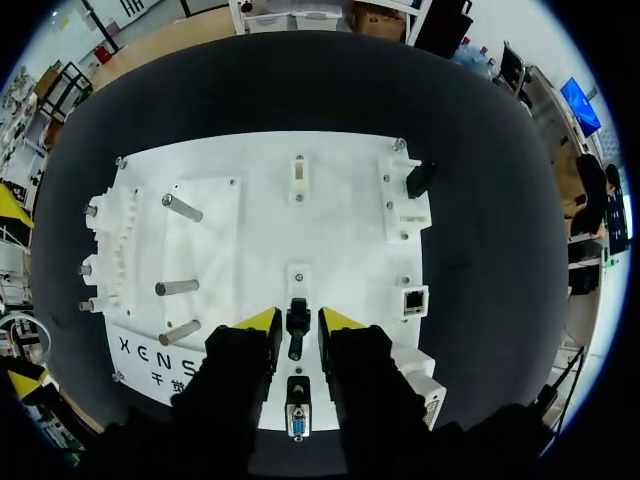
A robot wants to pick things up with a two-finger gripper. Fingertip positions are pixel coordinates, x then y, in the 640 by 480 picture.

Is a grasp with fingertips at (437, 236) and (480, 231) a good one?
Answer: No

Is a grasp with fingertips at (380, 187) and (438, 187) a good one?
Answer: Yes

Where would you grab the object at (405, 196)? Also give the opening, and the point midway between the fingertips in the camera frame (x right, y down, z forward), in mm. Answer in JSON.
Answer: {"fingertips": [[379, 182], [438, 192]], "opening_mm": 48, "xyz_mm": [70, -32, 129]}

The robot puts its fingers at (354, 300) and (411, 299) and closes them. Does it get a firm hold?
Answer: No

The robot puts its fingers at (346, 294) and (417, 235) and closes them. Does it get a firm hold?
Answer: No

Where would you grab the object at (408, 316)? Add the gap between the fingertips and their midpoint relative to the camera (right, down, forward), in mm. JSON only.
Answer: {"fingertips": [[379, 305], [431, 296]], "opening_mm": 44, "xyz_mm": [72, 49, 136]}

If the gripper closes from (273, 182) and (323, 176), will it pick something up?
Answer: Yes

